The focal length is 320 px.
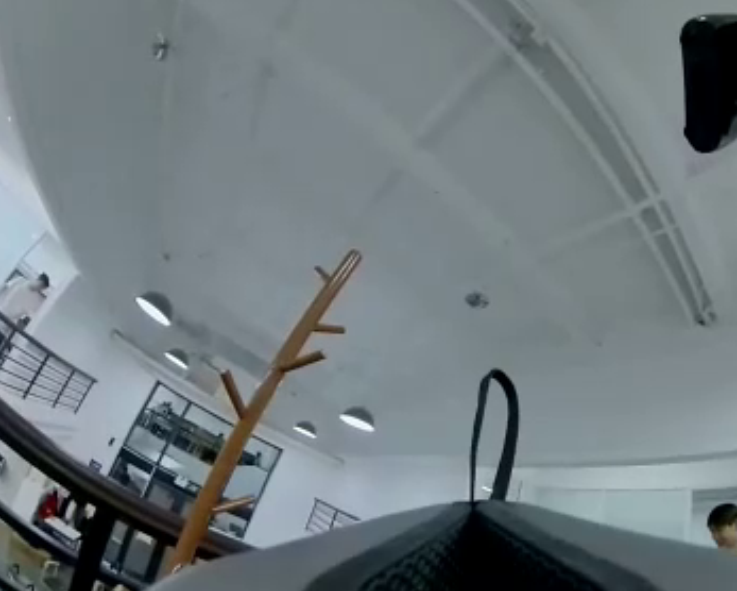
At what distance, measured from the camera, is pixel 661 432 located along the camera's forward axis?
1855mm

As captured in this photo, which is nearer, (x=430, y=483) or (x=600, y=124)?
(x=600, y=124)

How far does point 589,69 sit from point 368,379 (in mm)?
5205

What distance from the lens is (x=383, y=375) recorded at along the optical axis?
17.501 feet

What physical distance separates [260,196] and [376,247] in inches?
56.79

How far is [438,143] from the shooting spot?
2469 mm

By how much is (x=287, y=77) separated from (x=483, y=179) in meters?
1.83

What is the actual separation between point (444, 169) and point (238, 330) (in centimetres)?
530.0

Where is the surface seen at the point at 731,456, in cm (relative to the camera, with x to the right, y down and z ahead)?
(280.0, 122.1, 125.8)

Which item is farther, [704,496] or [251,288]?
[251,288]

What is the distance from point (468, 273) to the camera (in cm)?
326.2

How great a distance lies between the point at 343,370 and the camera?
5.76 meters

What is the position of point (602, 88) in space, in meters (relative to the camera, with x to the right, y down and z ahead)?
(1.237, -1.298, 1.424)

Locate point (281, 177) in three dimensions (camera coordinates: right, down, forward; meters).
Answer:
(-0.923, -1.211, 3.435)

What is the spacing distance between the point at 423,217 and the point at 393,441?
12.781 ft

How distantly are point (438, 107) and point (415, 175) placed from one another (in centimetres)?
62.5

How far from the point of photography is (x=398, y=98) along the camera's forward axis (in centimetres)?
235.8

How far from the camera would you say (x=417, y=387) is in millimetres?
5167

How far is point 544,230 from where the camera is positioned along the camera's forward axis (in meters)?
2.50

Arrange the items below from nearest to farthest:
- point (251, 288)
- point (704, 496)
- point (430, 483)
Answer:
point (704, 496) → point (430, 483) → point (251, 288)

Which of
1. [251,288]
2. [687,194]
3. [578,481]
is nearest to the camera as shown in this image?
[687,194]

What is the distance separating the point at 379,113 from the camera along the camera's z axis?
2.51 metres

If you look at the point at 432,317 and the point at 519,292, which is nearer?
the point at 519,292
